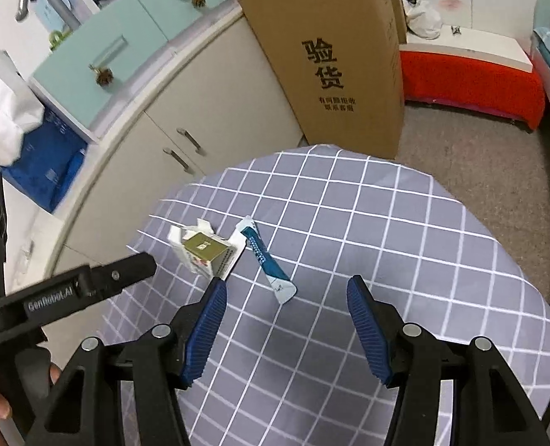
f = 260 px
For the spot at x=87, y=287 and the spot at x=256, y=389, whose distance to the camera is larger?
The spot at x=256, y=389
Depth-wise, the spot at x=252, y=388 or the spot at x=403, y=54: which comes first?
The spot at x=252, y=388
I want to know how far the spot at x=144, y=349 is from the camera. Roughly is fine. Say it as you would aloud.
Seven centimetres
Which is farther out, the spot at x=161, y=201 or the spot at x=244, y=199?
The spot at x=161, y=201
